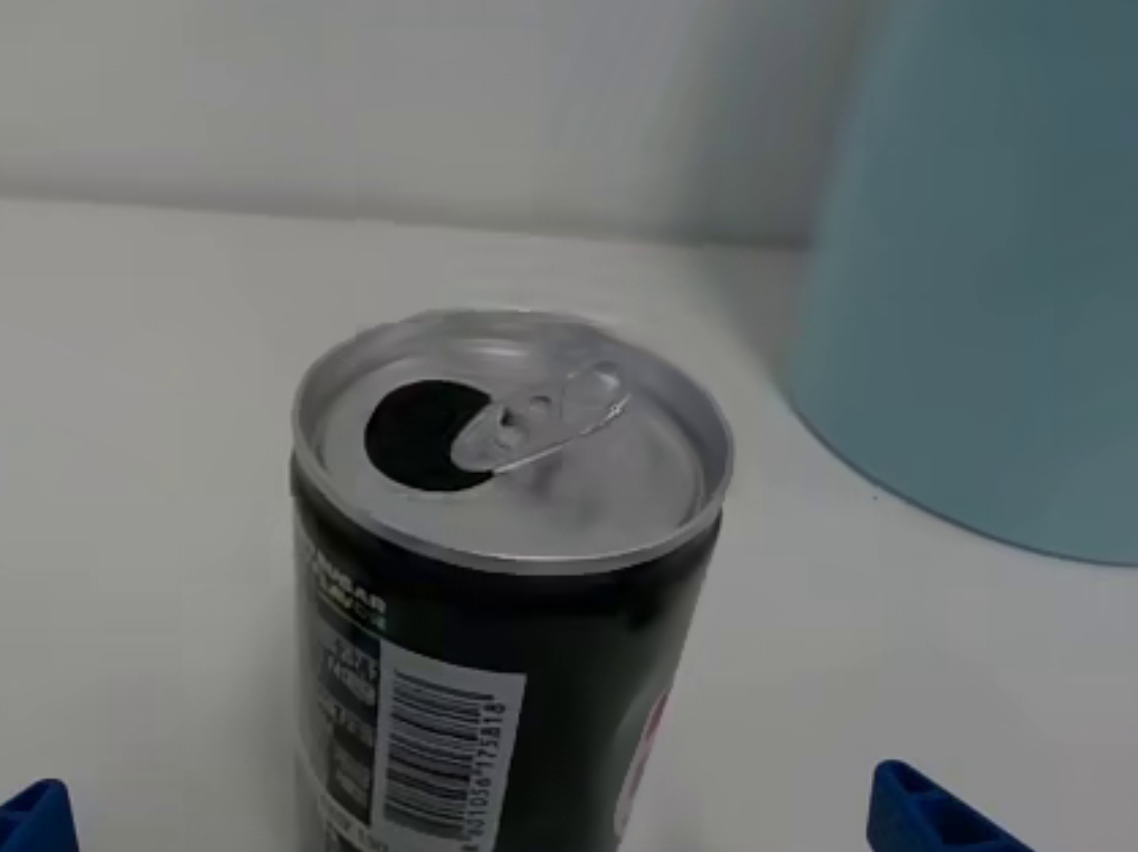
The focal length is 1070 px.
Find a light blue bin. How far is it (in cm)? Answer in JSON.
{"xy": [1006, 120], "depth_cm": 24.0}
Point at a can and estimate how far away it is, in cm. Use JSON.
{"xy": [501, 674], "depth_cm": 11.6}
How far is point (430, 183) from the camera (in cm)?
40.7
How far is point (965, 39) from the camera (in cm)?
24.4
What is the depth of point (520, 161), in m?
0.403
